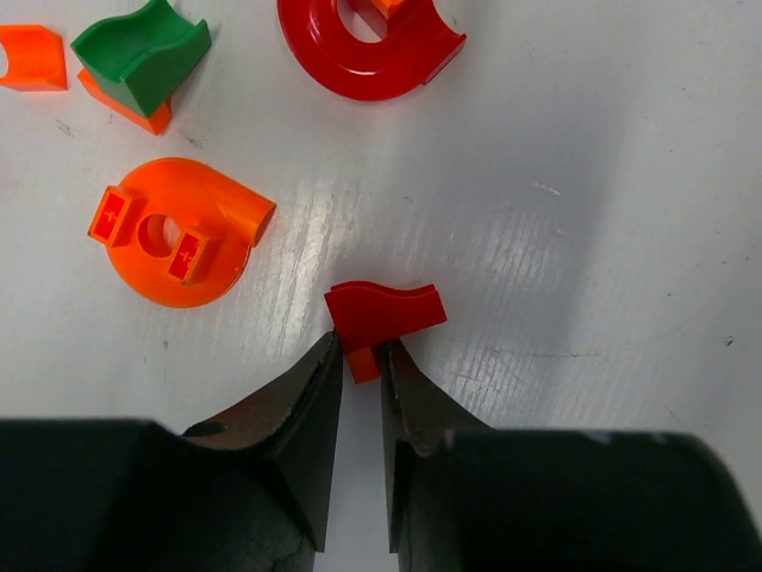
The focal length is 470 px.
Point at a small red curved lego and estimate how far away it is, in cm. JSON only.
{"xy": [361, 70], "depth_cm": 12.7}
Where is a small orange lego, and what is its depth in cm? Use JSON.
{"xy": [32, 47], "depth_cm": 13.6}
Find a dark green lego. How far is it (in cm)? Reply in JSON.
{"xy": [138, 54], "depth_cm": 12.3}
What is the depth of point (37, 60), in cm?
13.7
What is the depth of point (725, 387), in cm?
15.1
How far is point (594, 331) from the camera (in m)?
0.149
